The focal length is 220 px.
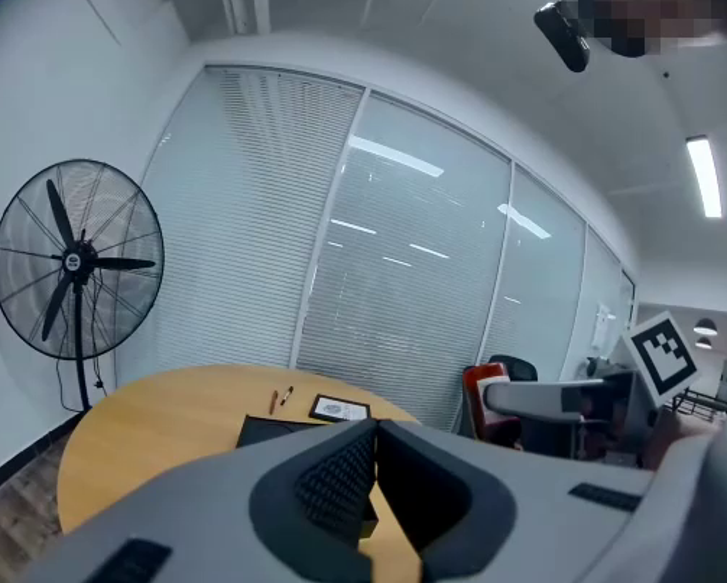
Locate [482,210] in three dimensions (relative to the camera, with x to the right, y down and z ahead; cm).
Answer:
(71.9, -51.2, 121.5)

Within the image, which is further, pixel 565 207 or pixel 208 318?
pixel 565 207

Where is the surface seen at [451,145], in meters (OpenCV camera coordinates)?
(0.529, -0.914, 1.177)

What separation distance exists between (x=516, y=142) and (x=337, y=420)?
2.10m

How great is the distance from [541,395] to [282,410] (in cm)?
67.8

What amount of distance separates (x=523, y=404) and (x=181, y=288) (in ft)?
4.25

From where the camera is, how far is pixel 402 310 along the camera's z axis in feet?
3.71

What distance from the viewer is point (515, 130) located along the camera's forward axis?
1.29 meters

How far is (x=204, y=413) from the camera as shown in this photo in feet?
1.50

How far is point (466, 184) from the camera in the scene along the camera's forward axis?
1193 mm

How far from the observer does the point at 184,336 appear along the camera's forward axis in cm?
91.7

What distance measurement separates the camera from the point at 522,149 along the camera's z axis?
1.30 metres

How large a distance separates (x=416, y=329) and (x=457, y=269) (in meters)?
0.41

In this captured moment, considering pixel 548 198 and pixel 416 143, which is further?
pixel 548 198

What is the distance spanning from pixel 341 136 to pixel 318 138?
4.80 inches

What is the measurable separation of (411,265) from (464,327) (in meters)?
0.50

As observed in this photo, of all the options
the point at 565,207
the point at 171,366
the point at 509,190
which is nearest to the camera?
the point at 171,366

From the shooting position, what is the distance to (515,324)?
1276mm

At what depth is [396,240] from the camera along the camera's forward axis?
3.672 ft

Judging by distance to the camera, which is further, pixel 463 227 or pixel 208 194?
pixel 463 227

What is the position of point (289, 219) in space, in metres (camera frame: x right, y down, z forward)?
(-0.356, -0.354, 1.020)

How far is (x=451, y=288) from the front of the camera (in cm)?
118.1

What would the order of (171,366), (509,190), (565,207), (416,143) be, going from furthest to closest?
(565,207) → (509,190) → (416,143) → (171,366)
